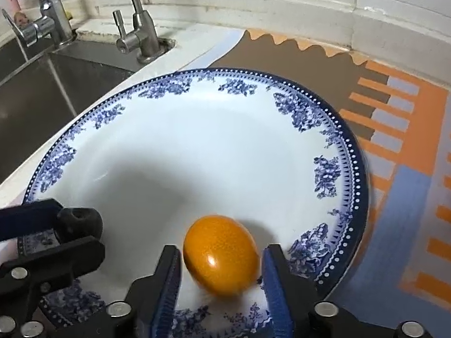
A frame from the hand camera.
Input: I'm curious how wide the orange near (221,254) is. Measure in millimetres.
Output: 30 millimetres.
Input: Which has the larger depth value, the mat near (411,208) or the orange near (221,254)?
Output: The mat.
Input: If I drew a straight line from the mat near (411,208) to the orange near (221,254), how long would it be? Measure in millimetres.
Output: 112 millimetres.
